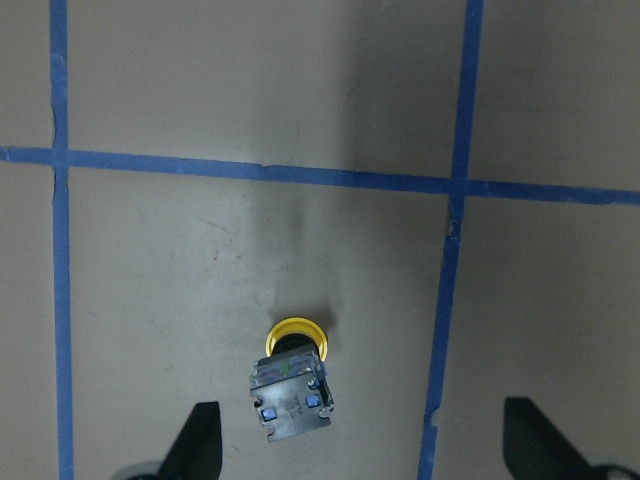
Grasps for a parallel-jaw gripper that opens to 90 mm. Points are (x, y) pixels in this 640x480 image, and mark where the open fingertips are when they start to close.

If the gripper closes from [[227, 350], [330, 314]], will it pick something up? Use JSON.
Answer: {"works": false, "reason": "slips"}

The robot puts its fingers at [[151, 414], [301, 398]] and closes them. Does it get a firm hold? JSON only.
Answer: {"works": false, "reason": "finger_hits_object"}

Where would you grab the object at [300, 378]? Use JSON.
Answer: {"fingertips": [[242, 392], [345, 361]]}

